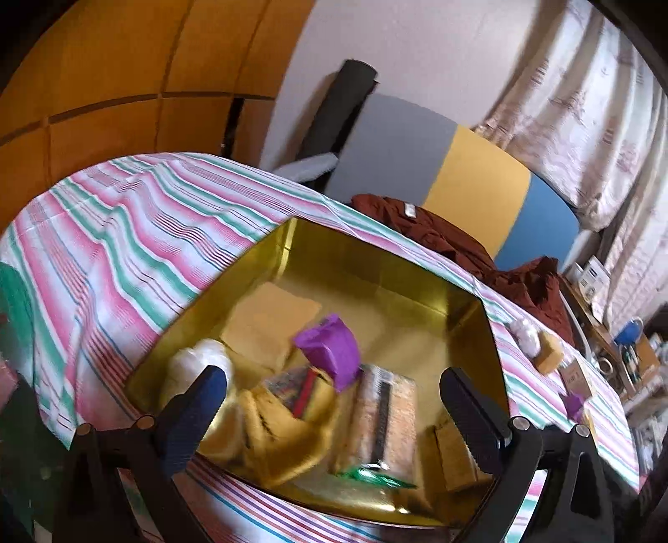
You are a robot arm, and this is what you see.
- Along the viewing direction, how far away is the dark strip at (x=384, y=409)?
[a] 17 centimetres
[b] 12 centimetres
- a
- Along the viewing direction, how far away is the purple packet at (x=330, y=351)?
[a] 34 centimetres
[b] 18 centimetres
- b
- Along the viewing direction, how far away is pixel (x=143, y=342)?
[a] 9 centimetres
[b] 17 centimetres
- b
- Along the viewing direction, how far away is pixel (x=265, y=217)?
[a] 74 centimetres
[b] 38 centimetres
- b
- Along the viewing direction, how far away is pixel (x=371, y=408)?
[a] 17 centimetres
[b] 28 centimetres
- a
- Along the viewing direction, how far away is pixel (x=215, y=119)?
[a] 76 centimetres
[b] 35 centimetres
- a
